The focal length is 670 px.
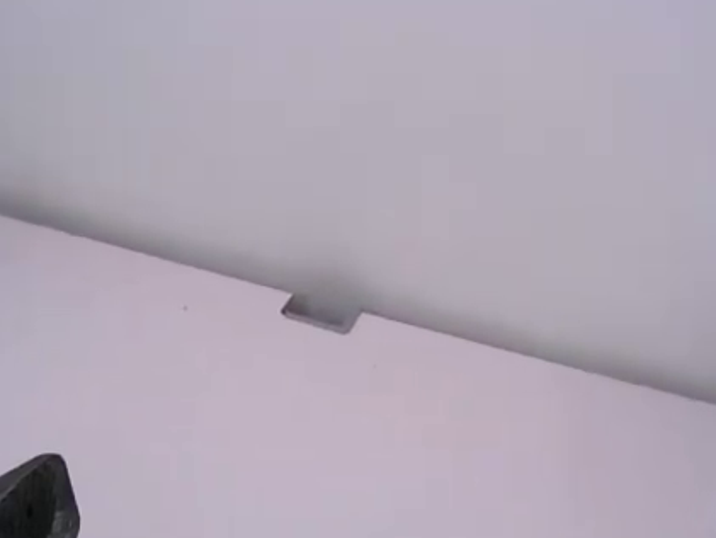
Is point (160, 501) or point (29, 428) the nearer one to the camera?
point (160, 501)

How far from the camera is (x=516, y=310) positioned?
0.56 meters

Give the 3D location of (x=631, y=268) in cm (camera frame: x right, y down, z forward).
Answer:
(20.7, -0.1, 49.3)

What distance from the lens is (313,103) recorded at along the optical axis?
1.705 ft

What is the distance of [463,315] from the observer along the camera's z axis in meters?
0.58

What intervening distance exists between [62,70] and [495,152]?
393 mm

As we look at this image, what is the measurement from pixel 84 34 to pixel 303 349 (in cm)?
32.3

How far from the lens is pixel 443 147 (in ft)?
1.63

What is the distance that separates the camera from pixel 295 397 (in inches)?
20.12

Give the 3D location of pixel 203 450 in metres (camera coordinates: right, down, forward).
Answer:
(-0.106, 0.125, 0.472)

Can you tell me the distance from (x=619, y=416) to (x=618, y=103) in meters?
0.23

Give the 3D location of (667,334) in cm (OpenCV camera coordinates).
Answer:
(24.4, 5.2, 51.3)

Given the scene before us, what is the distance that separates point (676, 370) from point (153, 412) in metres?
0.41

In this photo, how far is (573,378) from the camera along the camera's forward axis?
528 millimetres

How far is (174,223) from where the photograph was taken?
65.3 cm

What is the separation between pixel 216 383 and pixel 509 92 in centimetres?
30.7

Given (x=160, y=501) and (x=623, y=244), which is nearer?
(x=160, y=501)

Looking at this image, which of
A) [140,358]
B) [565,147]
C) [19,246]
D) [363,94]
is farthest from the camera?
[19,246]

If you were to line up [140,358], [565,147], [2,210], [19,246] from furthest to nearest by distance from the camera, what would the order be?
[2,210]
[19,246]
[140,358]
[565,147]

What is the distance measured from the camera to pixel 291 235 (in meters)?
0.60

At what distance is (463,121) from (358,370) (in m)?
0.21

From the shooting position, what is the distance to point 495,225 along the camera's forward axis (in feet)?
1.70

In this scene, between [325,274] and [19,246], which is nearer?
[325,274]
